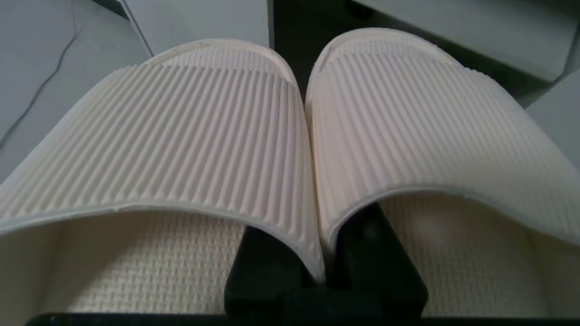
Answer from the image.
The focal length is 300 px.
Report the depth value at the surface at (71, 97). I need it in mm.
1120 mm
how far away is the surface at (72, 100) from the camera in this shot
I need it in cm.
111 cm
